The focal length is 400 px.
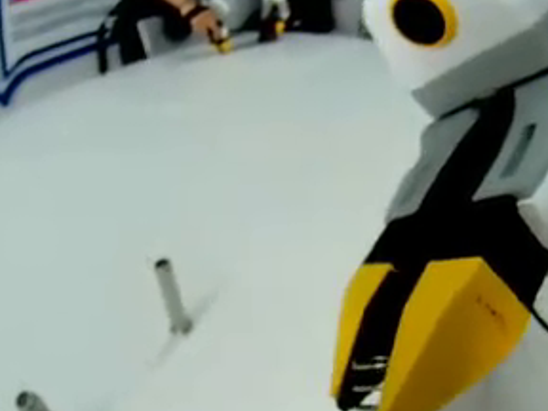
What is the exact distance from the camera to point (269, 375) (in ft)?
0.769

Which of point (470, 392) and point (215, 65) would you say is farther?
point (215, 65)

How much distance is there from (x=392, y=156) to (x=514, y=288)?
1.429ft

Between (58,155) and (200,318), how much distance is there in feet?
1.532

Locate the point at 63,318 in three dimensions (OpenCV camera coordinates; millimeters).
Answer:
(-175, 80, 287)

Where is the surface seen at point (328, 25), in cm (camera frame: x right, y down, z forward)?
(25.2, -103.1, 213.3)

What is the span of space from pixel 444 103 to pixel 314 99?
0.600m

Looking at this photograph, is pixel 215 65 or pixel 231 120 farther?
pixel 215 65

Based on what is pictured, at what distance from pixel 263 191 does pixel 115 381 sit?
0.254 meters

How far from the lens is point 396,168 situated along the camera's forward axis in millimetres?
477

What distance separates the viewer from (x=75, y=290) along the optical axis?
1.034 ft

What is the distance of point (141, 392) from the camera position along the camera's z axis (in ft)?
0.747

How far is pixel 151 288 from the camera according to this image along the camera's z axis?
31.2cm

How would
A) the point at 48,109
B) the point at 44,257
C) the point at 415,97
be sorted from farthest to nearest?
1. the point at 48,109
2. the point at 44,257
3. the point at 415,97

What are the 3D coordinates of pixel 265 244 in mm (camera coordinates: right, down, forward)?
(-8, 34, 351)

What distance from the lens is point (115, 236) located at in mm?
379

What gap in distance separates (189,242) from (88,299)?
105mm

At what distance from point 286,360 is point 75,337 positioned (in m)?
0.164

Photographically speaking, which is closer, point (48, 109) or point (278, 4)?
point (48, 109)

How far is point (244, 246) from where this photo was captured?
1.156 feet

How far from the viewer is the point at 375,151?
0.523 meters

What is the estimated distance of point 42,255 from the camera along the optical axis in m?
0.362

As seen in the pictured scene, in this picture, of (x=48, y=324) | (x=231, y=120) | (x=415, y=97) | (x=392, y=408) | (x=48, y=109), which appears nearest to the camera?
(x=392, y=408)
